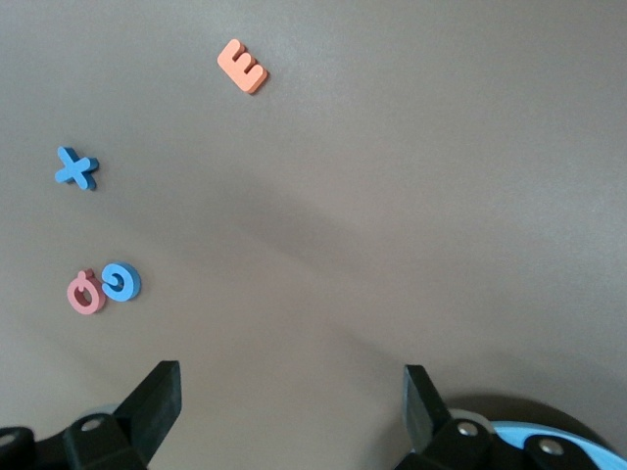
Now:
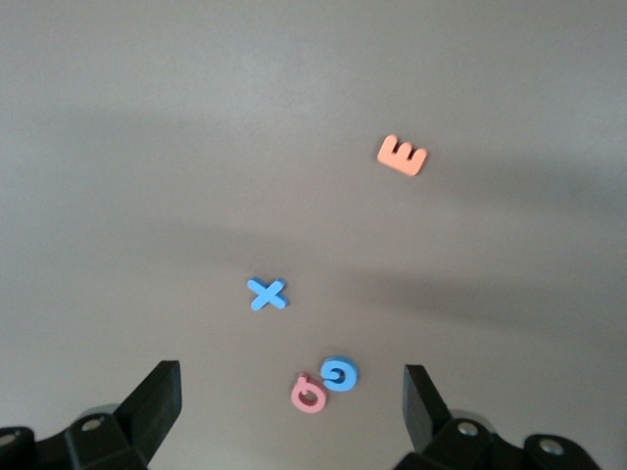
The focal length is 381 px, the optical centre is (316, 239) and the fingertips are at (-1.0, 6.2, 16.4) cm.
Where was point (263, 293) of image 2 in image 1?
[69, 166]
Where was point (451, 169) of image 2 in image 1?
[285, 99]
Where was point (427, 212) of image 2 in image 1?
[250, 138]
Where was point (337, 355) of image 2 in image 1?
[123, 261]
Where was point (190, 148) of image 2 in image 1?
out of view
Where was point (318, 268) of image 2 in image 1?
[133, 160]
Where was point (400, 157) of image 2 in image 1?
[238, 66]
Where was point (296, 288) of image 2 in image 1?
[107, 173]
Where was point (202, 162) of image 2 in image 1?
out of view
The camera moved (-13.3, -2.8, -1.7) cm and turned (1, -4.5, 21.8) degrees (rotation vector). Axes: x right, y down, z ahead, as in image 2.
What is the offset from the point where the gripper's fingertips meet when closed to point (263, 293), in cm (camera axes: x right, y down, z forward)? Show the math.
Match in image 1: (69, 166)
Lens distortion: small
With the camera's turn undone = (69, 166) rotated by (-1, 4.5, -21.8) degrees = (102, 263)
Shift in x = 102 - 263 = -161 px
Pixels from centre = 102 - 316 = -214 px
Depth = (focal length * move right - pixels from centre * move ahead) / shift = (381 * (-13.3) - (-214) * (-1.7)) / (-161) = (-5067.3 - 363.8) / (-161) = -5431.1 / (-161) = 33.7 cm
Right of the camera = (x - centre x) * depth / focal length = (263 - 316) * 33.7 / 381 = -4.7 cm
Down from the camera = (y - centre y) * depth / focal length = (293 - 239) * 33.7 / 381 = 4.8 cm
Offset = (right, down, depth) - fingertips = (-4.7, 4.8, 33.7) - (-1.0, 6.2, 16.4) = (-3.7, -1.4, 17.3) cm
Would the fingertips close on that exact spot? no
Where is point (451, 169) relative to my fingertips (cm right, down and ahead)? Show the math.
Match in image 1: (285, 99)
Lens distortion: small
With the camera's turn undone = (285, 99) rotated by (-1, 4.5, -21.8) degrees = (267, 123)
Shift in x = 267 - 451 = -184 px
Pixels from centre = 267 - 316 = -49 px
Depth = (focal length * move right - pixels from centre * move ahead) / shift = (381 * (-13.3) - (-49) * (-1.7)) / (-184) = (-5067.3 - 83.3) / (-184) = -5150.6 / (-184) = 28.0 cm
Right of the camera = (x - centre x) * depth / focal length = (451 - 316) * 28.0 / 381 = 9.9 cm
Down from the camera = (y - centre y) * depth / focal length = (169 - 239) * 28.0 / 381 = -5.1 cm
Offset = (right, down, depth) - fingertips = (9.9, -5.1, 28.0) - (-1.0, 6.2, 16.4) = (10.9, -11.3, 11.6) cm
Would the fingertips close on that exact spot? no
